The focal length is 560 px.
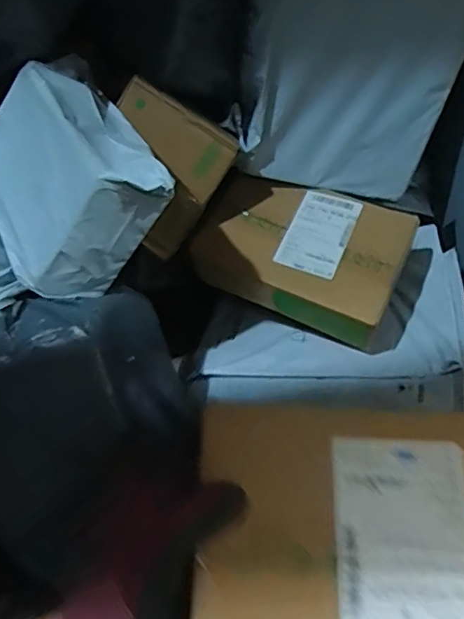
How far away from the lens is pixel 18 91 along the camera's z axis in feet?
1.924

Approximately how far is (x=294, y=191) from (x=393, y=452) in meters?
0.446

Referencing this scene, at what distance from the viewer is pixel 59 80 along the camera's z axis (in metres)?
0.592

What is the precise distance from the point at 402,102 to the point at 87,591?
0.599 meters

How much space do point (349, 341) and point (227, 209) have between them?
0.739 ft

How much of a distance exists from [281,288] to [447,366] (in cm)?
20.0

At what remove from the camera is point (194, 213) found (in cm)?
68.9

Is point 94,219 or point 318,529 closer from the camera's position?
point 318,529

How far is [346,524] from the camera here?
13.57 inches

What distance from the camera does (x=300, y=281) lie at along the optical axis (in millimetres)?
678

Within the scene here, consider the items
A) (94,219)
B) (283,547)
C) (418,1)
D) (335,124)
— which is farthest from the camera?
(335,124)

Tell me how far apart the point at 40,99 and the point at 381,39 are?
1.262 feet

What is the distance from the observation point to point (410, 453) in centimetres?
35.9

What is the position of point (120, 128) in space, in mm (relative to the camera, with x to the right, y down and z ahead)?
(-125, -204, 609)

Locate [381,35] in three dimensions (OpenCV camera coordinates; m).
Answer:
(0.168, -0.308, 0.612)

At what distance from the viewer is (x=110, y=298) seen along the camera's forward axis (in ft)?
1.960

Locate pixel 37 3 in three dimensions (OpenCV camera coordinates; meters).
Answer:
(-0.258, -0.405, 0.691)

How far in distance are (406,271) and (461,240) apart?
0.342 ft

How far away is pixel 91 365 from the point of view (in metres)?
0.530

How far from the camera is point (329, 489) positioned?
35.1 cm

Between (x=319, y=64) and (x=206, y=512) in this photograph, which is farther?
(x=319, y=64)

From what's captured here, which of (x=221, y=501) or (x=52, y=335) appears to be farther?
(x=52, y=335)

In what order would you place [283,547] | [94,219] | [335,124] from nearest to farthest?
[283,547]
[94,219]
[335,124]
